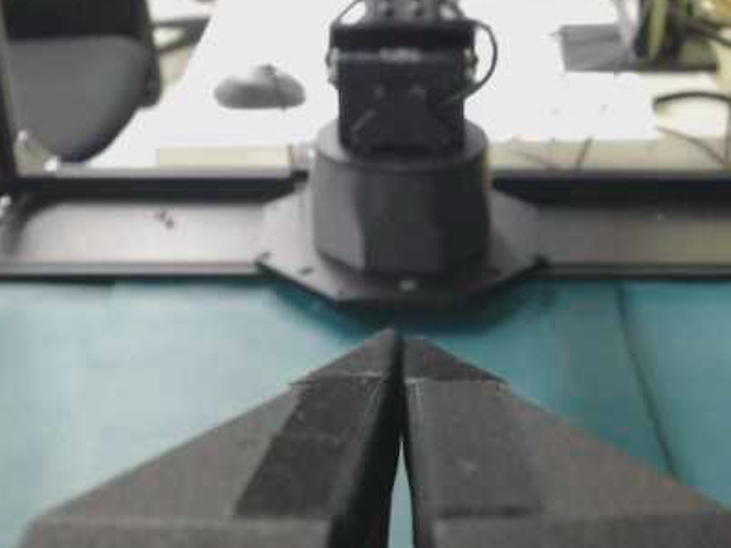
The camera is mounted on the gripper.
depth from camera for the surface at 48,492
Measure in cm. From the viewpoint of this photo, the surface at 48,492 is 62 cm away.
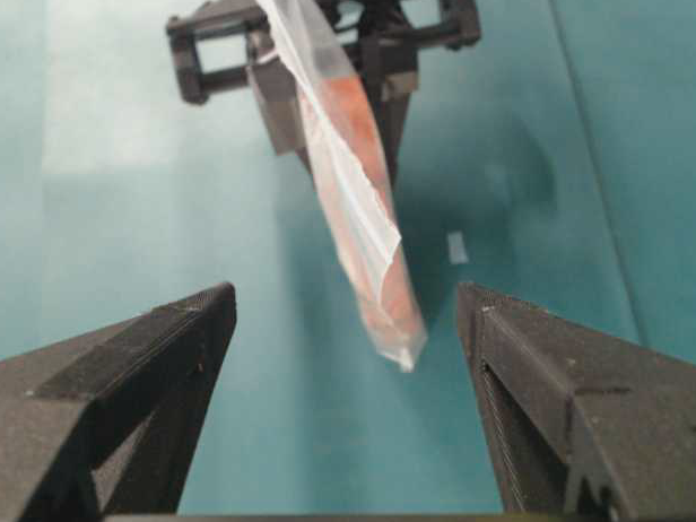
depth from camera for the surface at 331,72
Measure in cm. From the viewpoint of this photo, the surface at 331,72 is 29 cm away.
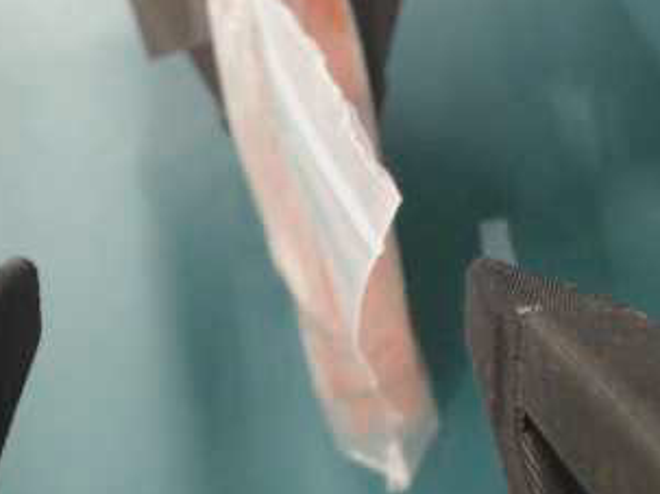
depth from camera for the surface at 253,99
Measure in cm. From the viewpoint of this photo, the surface at 253,99 is 27 cm away.
